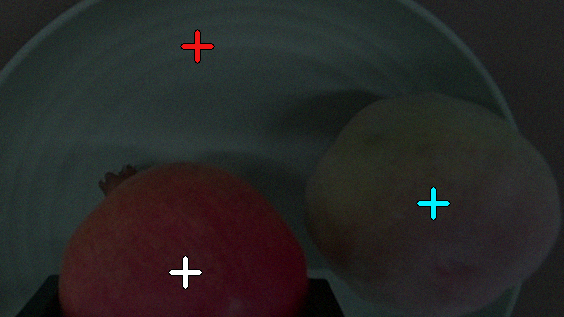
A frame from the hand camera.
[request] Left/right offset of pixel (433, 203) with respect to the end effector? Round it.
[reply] Right: 3 inches.
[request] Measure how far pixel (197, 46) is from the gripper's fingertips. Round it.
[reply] 4 inches.
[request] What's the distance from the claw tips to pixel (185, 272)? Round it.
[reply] 2 inches.
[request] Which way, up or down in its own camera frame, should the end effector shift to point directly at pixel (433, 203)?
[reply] Up.
